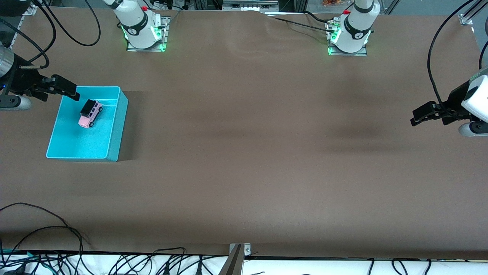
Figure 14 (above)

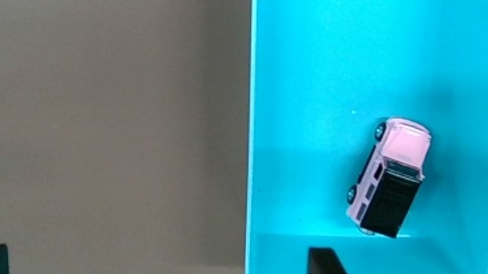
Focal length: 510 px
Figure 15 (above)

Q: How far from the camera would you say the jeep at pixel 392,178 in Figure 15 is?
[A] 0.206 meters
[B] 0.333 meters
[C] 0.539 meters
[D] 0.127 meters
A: C
